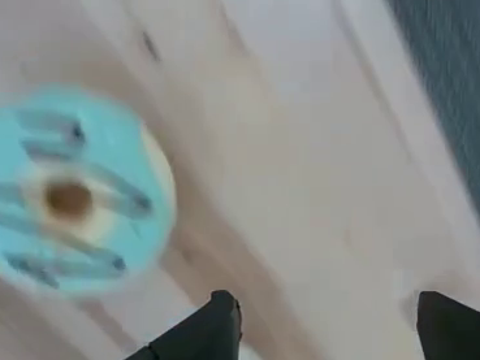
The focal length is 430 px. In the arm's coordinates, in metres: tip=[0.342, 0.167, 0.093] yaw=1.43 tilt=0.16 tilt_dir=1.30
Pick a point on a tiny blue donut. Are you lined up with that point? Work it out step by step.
Tiny blue donut: at (61, 198)
Spot straight below the gripper: (280, 196)
Error right in the picture ≈ -0.086 m
Error up in the picture ≈ 0.011 m
Picture right, in the arm's axes = (cos(yaw), sin(yaw)) = (cos(1.43), sin(1.43)) = (0.140, 0.990)
Picture up, in the arm's axes = (-sin(yaw), cos(yaw)) = (-0.990, 0.140)
Move = error right × picture right + error up × picture up = -0.086 × (0.140, 0.990) + 0.011 × (-0.990, 0.140) = (-0.023, -0.084) m
Target = tip + move = (0.342, 0.167) + (-0.023, -0.084) = (0.319, 0.083) m
Distance to move = √((-0.023)² + (-0.084)²) = 0.087 m
Lined up (within 0.02 m)? 0.087 ≥ 0.02, so no
